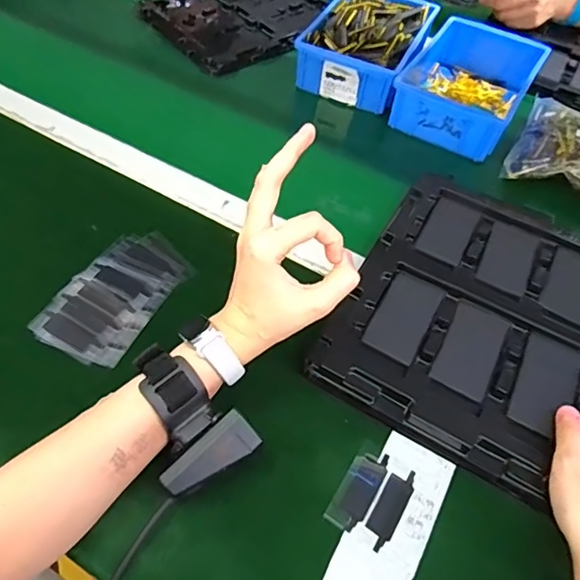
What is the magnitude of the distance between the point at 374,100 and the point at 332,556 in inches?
20.31

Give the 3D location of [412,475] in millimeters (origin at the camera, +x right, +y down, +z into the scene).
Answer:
(90, 138, 394)

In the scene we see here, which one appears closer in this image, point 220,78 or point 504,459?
point 504,459

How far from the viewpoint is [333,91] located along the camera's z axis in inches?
26.11

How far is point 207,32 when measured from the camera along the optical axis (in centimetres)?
73.8

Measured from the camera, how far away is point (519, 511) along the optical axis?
0.377 m

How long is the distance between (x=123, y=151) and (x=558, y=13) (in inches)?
27.24

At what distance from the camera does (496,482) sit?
0.387m

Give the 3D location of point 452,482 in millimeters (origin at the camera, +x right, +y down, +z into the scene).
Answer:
(119, 142, 394)

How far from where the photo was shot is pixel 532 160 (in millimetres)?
602

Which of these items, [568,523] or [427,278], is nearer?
[568,523]

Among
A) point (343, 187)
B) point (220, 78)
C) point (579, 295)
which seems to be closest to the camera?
point (579, 295)

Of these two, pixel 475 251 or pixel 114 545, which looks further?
pixel 475 251

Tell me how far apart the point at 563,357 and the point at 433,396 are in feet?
0.406

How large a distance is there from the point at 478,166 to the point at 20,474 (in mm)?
569

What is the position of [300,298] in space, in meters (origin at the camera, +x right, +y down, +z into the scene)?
(0.006, 0.005, 0.350)

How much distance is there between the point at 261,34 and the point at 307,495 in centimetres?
64.4

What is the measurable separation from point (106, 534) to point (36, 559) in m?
0.050

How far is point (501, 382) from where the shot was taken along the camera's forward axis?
0.418 m

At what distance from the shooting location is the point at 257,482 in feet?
1.212

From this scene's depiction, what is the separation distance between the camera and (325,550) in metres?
0.355

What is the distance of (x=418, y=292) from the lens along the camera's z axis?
0.465 metres

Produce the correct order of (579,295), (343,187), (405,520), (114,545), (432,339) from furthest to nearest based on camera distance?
(343,187) → (579,295) → (432,339) → (405,520) → (114,545)
